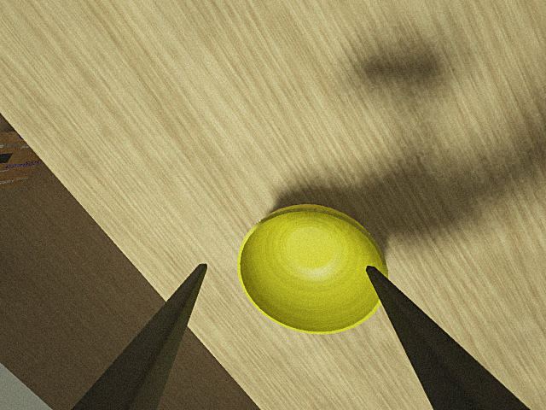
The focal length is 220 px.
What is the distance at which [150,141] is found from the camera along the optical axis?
239mm

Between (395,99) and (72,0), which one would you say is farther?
(72,0)

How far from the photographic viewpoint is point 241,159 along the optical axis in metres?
0.223

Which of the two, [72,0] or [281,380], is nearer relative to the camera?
[72,0]

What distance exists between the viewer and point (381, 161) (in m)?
0.196

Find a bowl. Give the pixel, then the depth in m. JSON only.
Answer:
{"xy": [310, 269], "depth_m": 0.244}

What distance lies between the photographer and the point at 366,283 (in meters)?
0.205

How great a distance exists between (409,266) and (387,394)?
199mm

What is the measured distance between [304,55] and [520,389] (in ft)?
1.379

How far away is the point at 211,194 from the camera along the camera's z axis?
24.4 cm

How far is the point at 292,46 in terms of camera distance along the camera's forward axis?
18.1 centimetres

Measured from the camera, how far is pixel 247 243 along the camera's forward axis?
20.4 centimetres

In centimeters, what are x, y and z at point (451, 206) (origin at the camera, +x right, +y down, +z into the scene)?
(16.1, 0.1, 19.6)

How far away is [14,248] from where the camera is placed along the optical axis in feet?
6.015

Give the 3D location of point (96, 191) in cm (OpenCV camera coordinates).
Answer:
(-22.7, -1.7, 27.9)

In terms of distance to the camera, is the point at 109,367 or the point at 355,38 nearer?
the point at 109,367

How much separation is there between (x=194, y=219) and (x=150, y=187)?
65 millimetres

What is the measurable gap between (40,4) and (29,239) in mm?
2369
